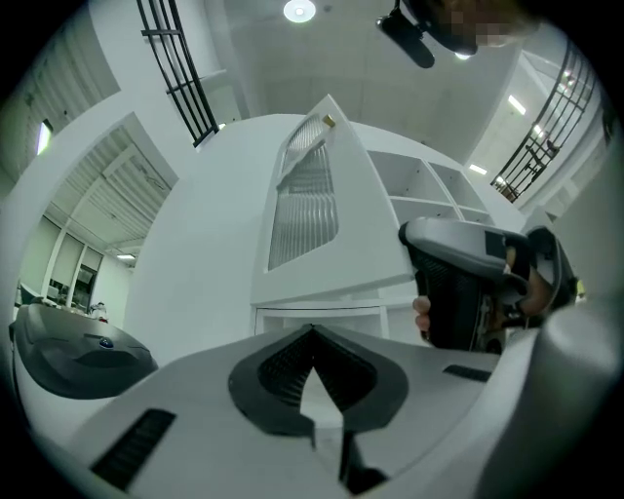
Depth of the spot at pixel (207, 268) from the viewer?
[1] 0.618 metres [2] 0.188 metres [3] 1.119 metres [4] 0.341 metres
1
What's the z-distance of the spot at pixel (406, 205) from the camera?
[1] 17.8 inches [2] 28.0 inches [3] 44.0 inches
1
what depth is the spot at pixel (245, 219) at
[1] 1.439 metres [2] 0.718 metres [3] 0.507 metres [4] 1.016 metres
2
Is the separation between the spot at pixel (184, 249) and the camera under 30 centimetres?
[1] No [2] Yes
1
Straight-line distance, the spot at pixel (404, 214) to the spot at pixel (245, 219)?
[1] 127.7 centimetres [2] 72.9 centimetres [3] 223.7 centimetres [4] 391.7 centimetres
2
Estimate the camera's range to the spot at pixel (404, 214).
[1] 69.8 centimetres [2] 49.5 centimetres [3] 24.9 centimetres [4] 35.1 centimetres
2
